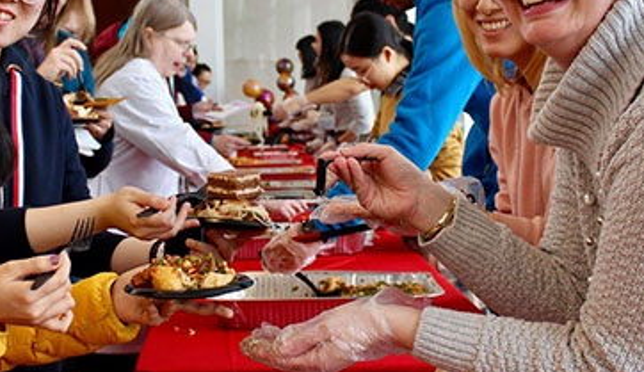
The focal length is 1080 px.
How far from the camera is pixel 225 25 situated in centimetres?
932

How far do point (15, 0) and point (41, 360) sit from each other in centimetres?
64

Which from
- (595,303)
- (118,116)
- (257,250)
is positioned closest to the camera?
(595,303)

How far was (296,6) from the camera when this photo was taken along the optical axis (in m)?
9.44

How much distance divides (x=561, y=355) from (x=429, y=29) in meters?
1.85

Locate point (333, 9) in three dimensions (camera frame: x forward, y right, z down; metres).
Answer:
(9.48, 0.10, -1.54)

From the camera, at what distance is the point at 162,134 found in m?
3.77

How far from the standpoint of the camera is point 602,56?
124 centimetres

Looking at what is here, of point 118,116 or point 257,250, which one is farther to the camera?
point 118,116

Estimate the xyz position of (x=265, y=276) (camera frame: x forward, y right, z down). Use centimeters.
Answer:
(220, -11, 18)

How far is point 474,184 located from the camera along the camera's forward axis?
2486 millimetres

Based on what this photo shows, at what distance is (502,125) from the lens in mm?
2394

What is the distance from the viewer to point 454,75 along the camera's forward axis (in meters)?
2.91

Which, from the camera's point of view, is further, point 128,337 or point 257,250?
point 257,250

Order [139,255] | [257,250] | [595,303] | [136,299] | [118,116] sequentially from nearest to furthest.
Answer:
[595,303] → [136,299] → [139,255] → [257,250] → [118,116]

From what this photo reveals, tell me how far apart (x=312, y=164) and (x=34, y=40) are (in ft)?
8.38

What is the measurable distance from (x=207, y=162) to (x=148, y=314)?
2161 millimetres

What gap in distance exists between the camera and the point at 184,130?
12.5ft

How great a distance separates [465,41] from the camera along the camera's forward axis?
2321 mm

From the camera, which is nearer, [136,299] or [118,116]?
[136,299]

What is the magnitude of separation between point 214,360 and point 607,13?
840 millimetres

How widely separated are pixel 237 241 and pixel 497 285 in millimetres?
708

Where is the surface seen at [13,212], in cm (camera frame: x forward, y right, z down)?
(179, -52, 4)
